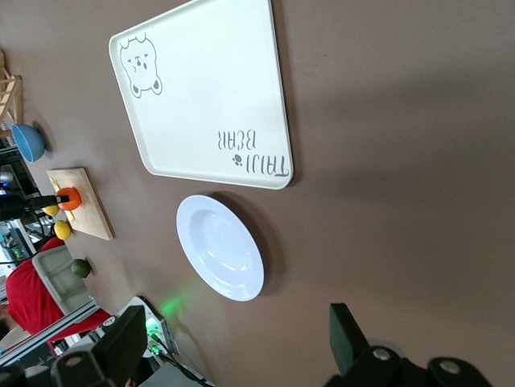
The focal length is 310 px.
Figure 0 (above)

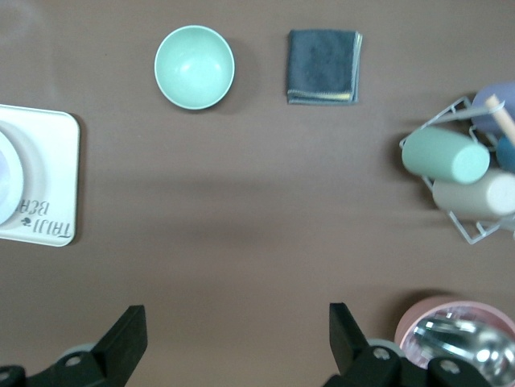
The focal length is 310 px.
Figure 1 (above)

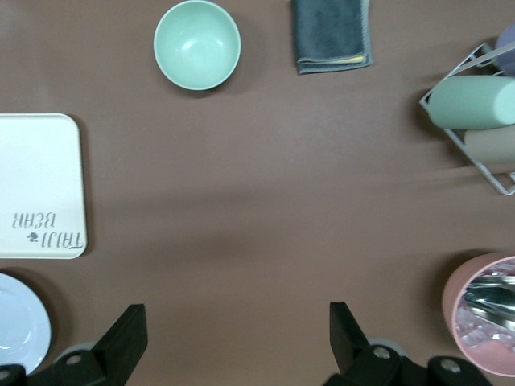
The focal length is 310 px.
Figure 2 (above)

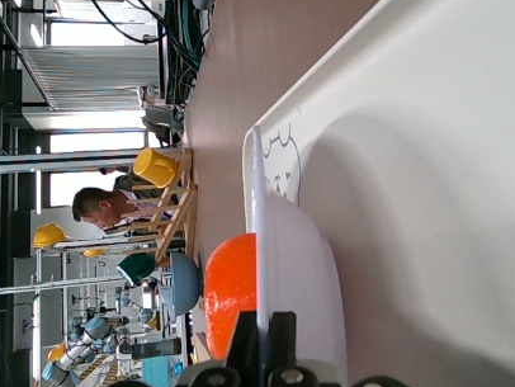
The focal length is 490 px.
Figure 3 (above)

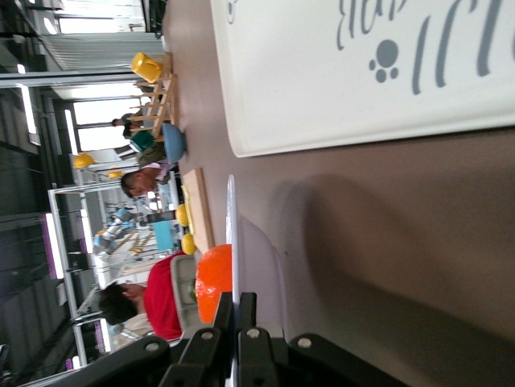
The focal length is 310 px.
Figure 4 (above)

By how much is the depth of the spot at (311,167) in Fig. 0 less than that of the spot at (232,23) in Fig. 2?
6.6 cm.
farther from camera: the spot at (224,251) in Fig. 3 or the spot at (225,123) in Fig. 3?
The spot at (225,123) in Fig. 3.
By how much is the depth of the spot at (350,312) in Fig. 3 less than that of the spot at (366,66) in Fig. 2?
28.3 cm.
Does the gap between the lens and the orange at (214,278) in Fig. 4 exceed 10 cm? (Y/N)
Y.
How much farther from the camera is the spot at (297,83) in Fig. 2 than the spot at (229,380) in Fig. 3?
41.1 cm.
